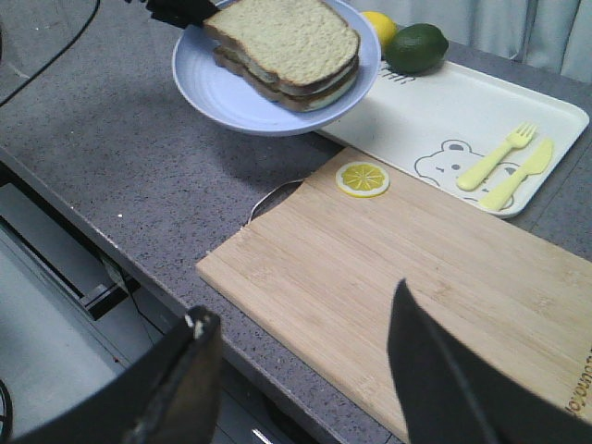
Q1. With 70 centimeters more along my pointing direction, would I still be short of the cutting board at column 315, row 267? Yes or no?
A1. no

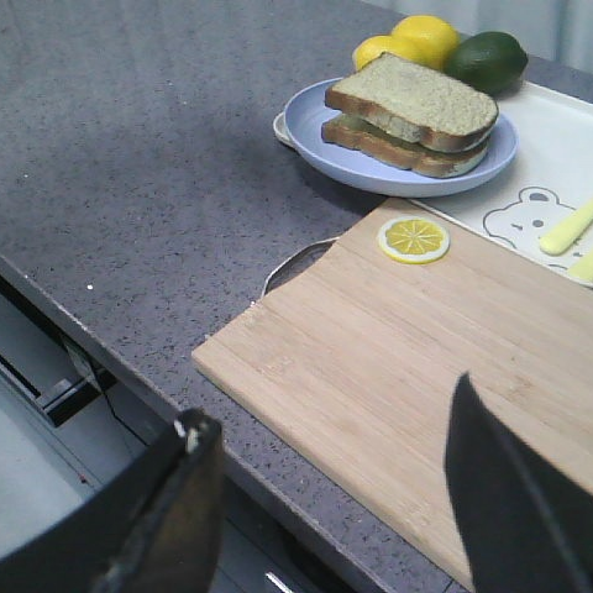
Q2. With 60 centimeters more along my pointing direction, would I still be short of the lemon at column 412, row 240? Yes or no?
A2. no

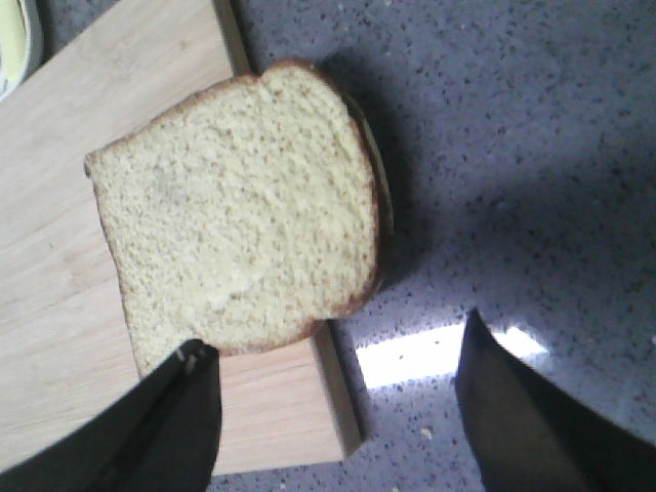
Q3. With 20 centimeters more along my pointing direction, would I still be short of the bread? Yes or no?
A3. no

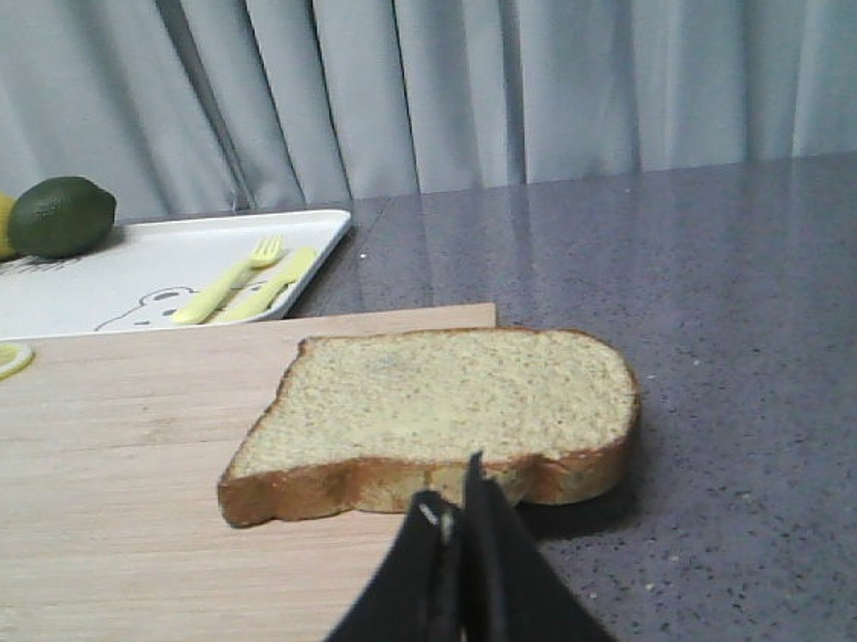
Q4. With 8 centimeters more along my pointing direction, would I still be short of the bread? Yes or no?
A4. yes

